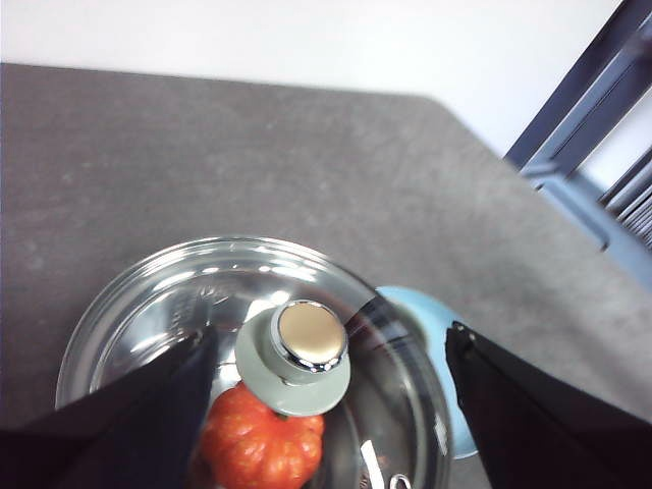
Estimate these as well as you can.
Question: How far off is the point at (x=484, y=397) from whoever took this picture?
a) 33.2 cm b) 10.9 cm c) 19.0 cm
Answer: b

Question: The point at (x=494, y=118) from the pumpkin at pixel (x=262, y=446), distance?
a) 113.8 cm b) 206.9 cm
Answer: a

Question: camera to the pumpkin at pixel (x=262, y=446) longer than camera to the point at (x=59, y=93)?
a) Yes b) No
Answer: b

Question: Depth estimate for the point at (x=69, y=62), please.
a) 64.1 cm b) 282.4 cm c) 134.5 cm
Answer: a

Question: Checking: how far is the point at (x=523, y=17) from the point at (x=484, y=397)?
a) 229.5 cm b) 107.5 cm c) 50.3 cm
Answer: b

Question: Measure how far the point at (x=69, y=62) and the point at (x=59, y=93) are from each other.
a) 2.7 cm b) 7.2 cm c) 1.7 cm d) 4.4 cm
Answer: b

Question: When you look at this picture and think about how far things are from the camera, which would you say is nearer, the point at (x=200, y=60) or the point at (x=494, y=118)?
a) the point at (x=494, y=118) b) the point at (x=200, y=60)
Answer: b

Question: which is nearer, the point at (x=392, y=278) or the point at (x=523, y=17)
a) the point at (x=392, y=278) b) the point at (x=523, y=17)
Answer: a

